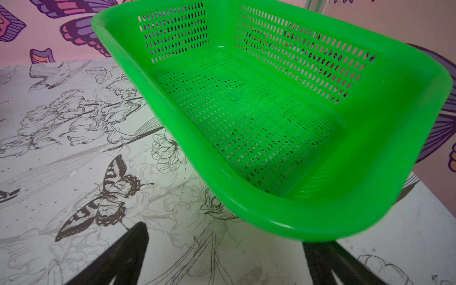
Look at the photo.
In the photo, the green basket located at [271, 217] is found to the right of the gripper.
